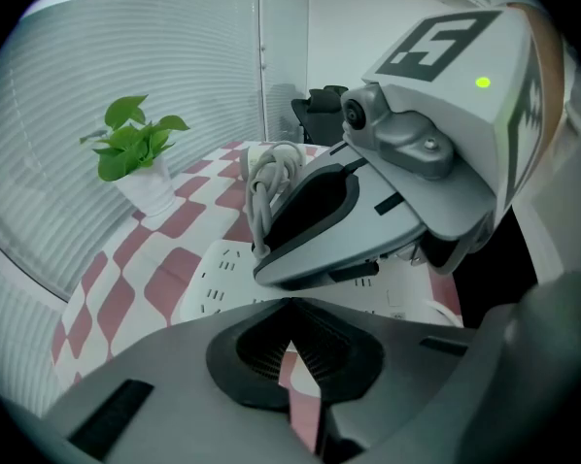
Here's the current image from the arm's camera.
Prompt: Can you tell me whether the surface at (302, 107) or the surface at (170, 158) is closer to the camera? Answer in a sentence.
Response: Depth-wise, of the surface at (302, 107) and the surface at (170, 158), the nearer is the surface at (170, 158).

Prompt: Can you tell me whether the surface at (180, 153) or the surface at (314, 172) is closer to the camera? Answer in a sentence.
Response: Depth-wise, of the surface at (180, 153) and the surface at (314, 172), the nearer is the surface at (314, 172).

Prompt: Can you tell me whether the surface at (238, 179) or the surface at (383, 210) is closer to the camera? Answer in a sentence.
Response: Depth-wise, of the surface at (238, 179) and the surface at (383, 210), the nearer is the surface at (383, 210).

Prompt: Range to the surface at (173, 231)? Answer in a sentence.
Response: Along the camera's viewing axis, the surface at (173, 231) is 20.2 cm out.

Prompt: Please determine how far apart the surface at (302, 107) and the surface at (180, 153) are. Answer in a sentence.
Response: The 3D distance between the surface at (302, 107) and the surface at (180, 153) comes to 87.2 cm.

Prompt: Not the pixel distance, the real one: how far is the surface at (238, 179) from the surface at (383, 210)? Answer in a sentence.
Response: The surface at (383, 210) lies at a distance from the surface at (238, 179) of about 30.2 cm.

